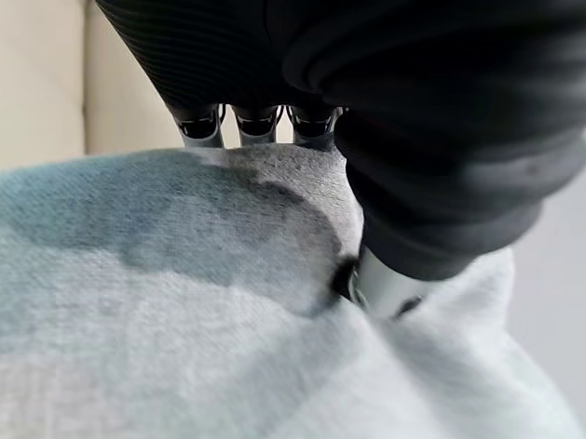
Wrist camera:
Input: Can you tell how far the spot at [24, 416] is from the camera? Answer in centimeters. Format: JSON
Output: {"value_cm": 7.6}
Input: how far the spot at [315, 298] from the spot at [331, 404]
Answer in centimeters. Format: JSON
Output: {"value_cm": 3.8}
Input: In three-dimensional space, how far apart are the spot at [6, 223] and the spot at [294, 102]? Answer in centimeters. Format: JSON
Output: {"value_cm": 10.7}
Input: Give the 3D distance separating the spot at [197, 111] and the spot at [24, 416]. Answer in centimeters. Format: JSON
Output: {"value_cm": 10.9}
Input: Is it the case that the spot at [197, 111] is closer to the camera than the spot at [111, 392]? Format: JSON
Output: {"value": false}
